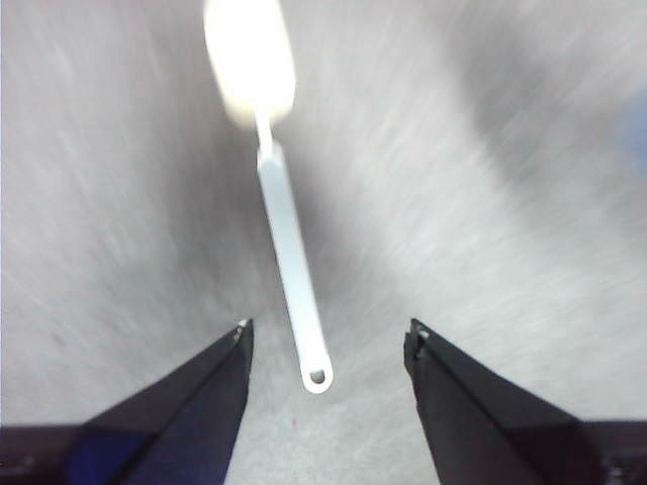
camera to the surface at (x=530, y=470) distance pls ~69 mm
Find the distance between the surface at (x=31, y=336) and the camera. ~292 mm
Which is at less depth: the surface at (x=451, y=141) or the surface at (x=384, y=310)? The surface at (x=384, y=310)
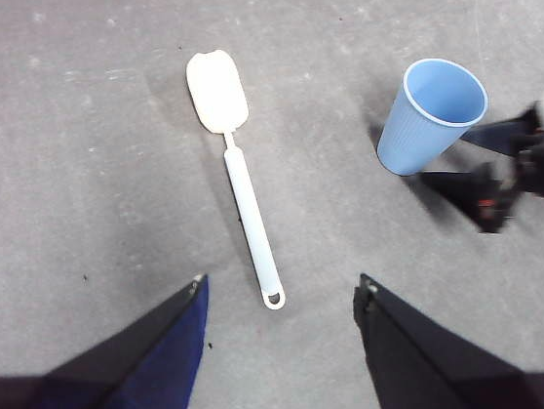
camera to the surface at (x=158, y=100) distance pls ~510 mm
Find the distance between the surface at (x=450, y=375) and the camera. ~77 mm
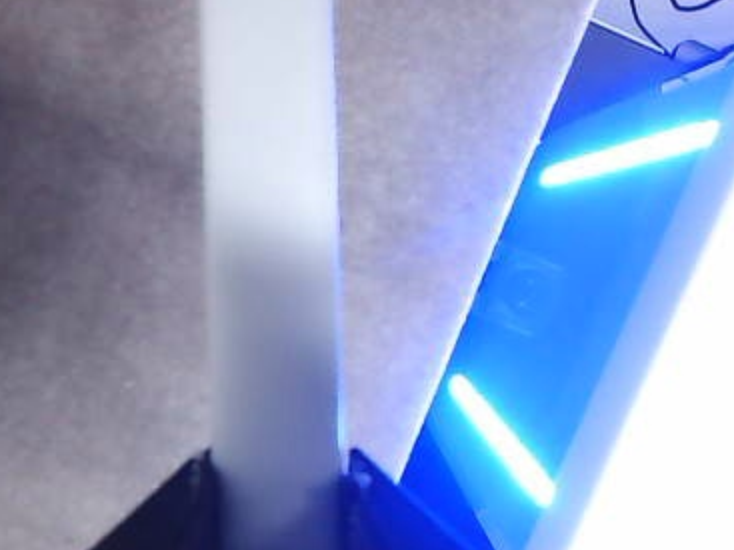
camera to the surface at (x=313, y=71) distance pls ~115 mm
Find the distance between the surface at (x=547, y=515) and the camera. ~255 mm
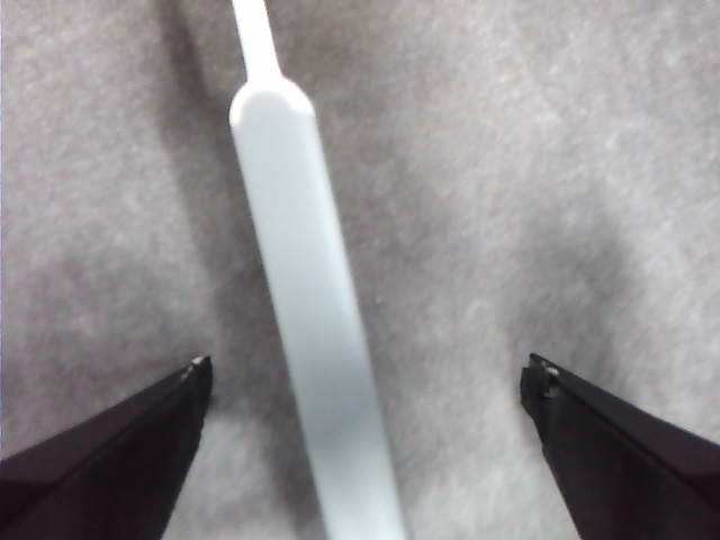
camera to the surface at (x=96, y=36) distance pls ~149 mm
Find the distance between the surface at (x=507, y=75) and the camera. ~154 mm
